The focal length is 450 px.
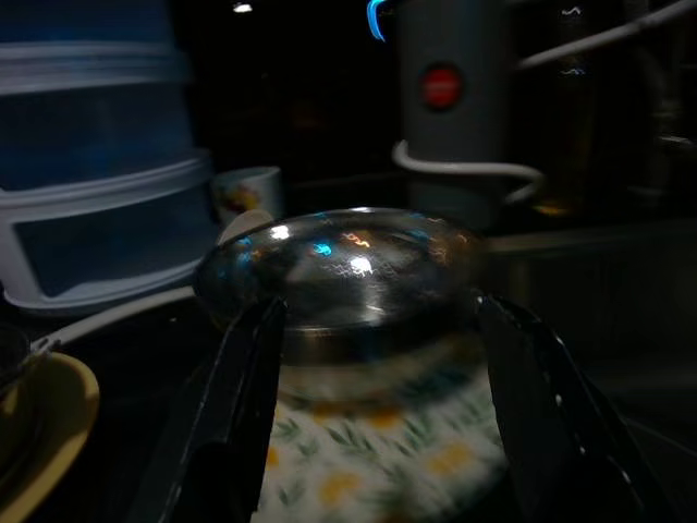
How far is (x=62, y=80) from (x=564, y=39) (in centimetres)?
47.7

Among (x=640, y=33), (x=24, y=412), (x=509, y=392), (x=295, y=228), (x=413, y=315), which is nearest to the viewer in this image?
(x=509, y=392)

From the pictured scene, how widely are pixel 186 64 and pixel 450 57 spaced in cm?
26.3

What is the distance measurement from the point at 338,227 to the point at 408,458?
169mm

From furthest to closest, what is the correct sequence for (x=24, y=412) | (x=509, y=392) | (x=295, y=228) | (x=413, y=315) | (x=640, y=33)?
(x=640, y=33) > (x=295, y=228) > (x=24, y=412) > (x=413, y=315) > (x=509, y=392)

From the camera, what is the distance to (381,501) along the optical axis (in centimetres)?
19.2

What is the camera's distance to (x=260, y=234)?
0.311 metres

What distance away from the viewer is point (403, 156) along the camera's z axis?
510 millimetres

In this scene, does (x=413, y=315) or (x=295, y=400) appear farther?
(x=295, y=400)

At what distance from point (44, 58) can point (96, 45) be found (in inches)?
1.55

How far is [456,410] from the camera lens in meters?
0.241

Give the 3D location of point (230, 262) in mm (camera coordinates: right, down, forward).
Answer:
(-77, 3, 286)

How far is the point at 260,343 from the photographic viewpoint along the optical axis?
8.3cm

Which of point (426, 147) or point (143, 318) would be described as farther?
point (426, 147)

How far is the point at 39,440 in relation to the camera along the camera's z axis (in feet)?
0.791

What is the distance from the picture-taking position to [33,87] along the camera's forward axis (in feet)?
1.144

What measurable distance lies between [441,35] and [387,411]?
0.361 m

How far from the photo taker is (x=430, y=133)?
1.555 feet

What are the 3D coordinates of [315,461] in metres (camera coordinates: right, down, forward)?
(-0.017, 0.101, 0.219)

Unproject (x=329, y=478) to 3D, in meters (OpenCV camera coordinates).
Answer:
(-0.010, 0.104, 0.208)

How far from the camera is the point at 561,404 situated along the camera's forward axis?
0.069m

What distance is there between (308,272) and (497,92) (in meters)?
0.294

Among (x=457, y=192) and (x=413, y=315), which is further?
(x=457, y=192)
